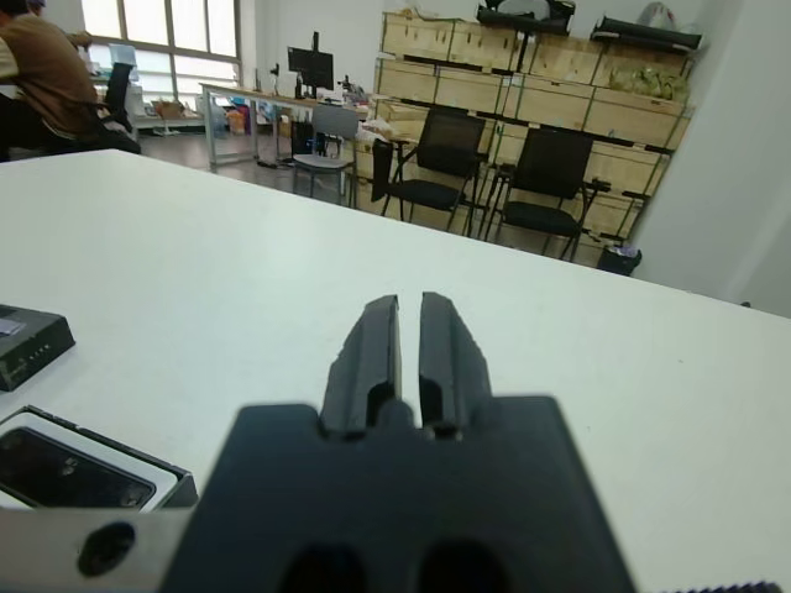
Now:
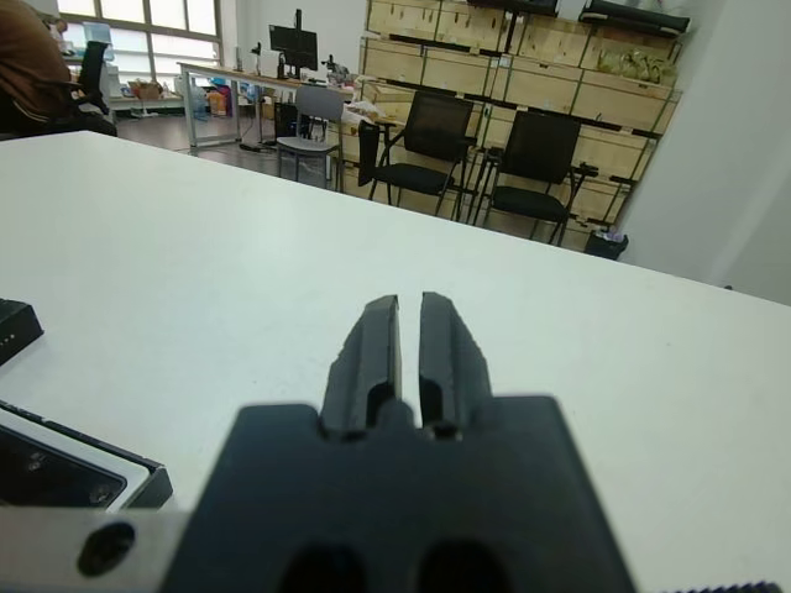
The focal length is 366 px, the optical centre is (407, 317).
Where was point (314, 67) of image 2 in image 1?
[330, 87]
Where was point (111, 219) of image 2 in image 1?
[138, 235]
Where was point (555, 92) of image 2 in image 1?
[567, 109]
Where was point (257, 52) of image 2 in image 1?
[276, 73]
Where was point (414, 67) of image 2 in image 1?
[427, 86]
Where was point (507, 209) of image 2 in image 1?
[519, 224]
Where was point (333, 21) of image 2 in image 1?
[349, 43]
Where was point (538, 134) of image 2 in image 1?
[549, 150]
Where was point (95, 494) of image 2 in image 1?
[126, 499]
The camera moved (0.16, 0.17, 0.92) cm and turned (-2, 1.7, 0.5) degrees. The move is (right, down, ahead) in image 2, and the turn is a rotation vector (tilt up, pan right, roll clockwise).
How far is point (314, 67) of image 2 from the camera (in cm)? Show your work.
In image 1: (330, 87)
Lens distortion: small
Without the rotation = (330, 87) rotated by (2, -1.7, -0.5) degrees = (315, 68)
Disparity in x = 315 - 314 = 1 px, too small to triangulate
Depth by eye ~ 385.6 cm
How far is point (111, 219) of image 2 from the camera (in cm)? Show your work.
In image 1: (138, 235)
Lens distortion: small
Without the rotation = (138, 235) rotated by (2, -1.7, -0.5) degrees = (118, 222)
Disparity in x = 118 - 111 = 7 px, too small to triangulate
Depth by eye ~ 43.3 cm
